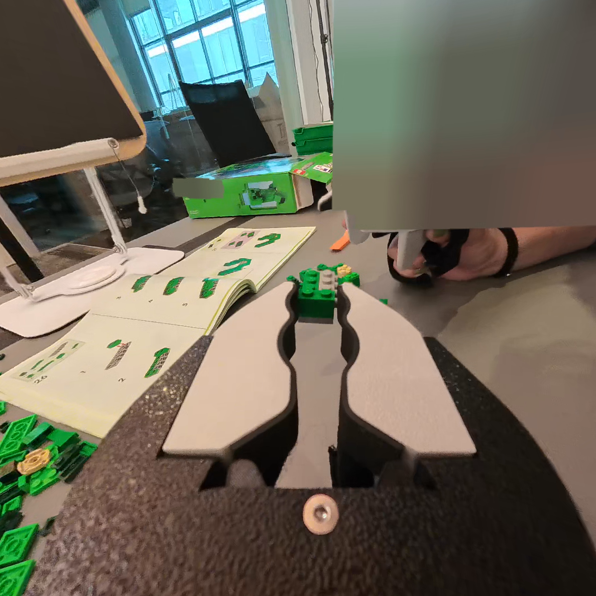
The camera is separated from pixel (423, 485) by 2.4 inches.
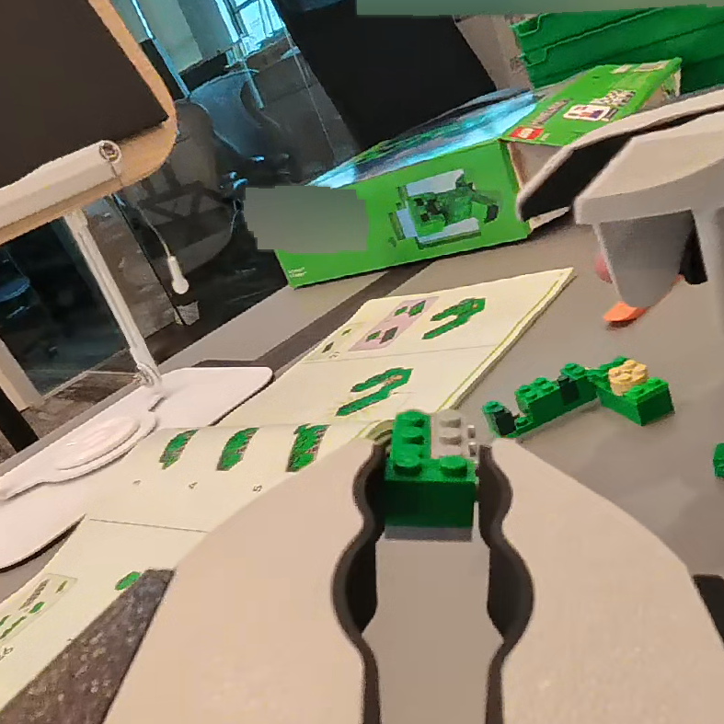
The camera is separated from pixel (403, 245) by 26.0 inches.
